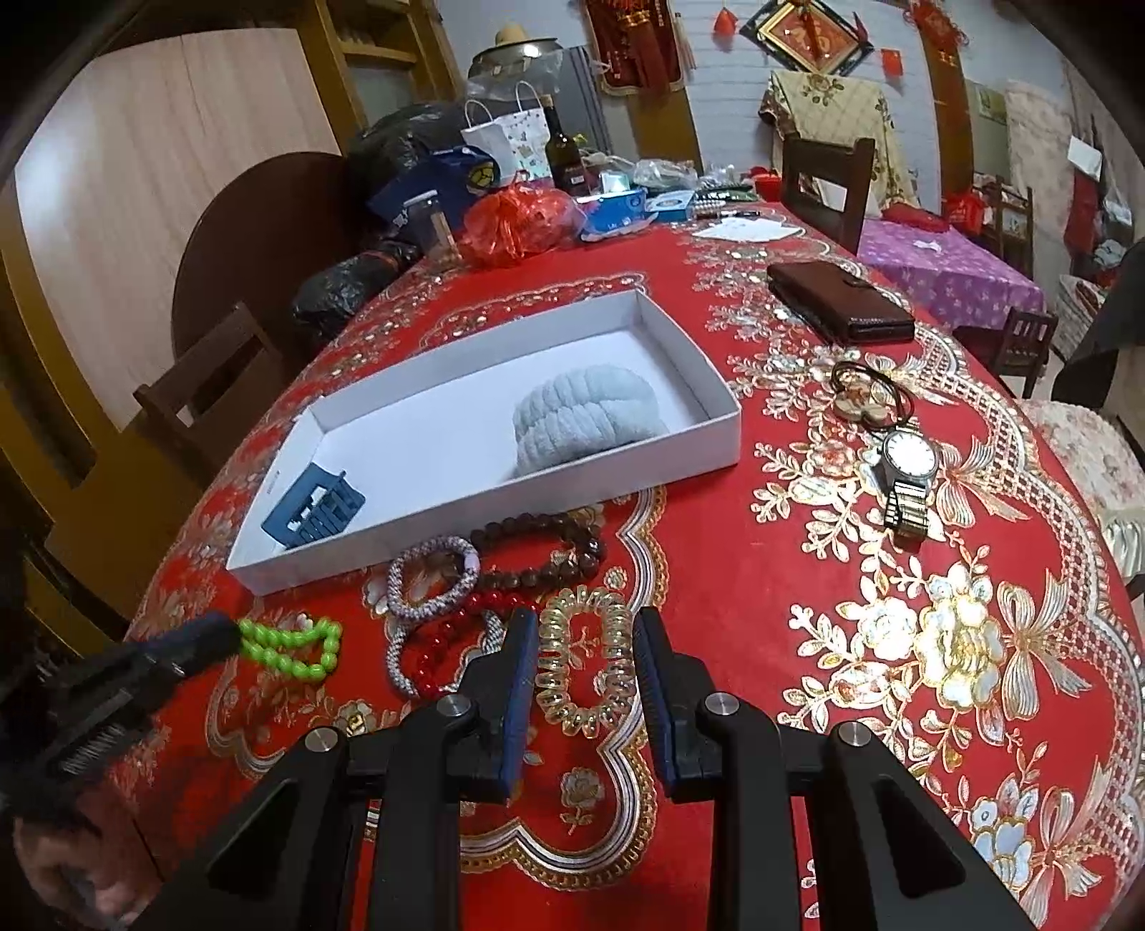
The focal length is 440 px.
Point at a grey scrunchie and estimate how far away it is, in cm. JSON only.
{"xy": [587, 423], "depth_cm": 20.9}
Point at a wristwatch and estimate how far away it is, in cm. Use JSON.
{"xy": [907, 472], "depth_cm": 17.8}
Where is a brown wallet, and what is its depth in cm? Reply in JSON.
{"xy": [841, 301], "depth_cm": 29.7}
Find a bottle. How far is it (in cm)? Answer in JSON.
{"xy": [564, 154], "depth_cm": 75.2}
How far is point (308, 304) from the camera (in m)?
0.787
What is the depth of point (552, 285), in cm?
51.6
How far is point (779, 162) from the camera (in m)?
1.835
